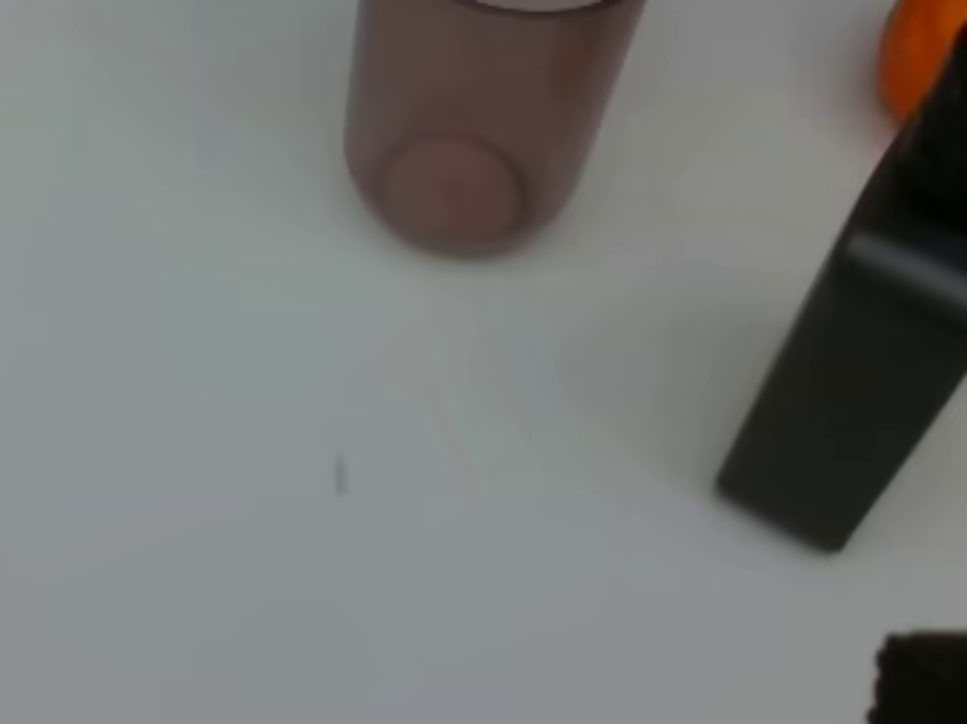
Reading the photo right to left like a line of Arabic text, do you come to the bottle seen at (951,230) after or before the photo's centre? before
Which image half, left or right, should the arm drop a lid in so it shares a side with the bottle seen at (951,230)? right
